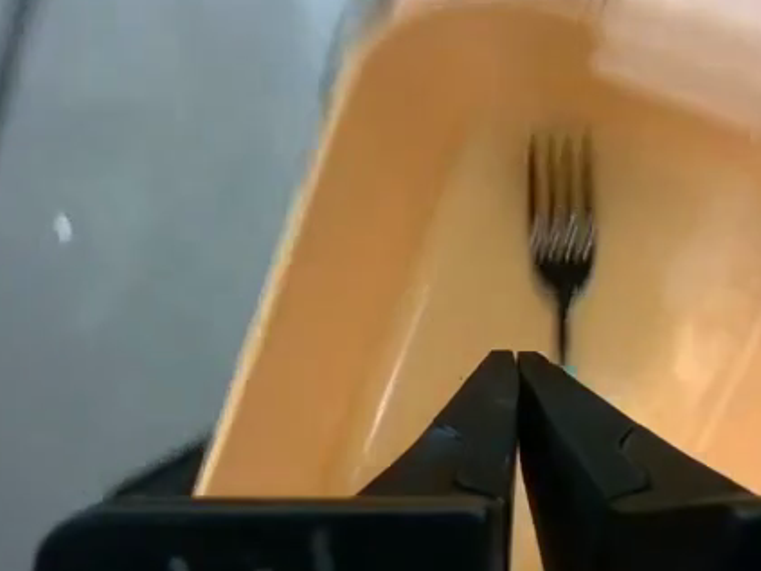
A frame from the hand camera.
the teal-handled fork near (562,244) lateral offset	right: 23 millimeters
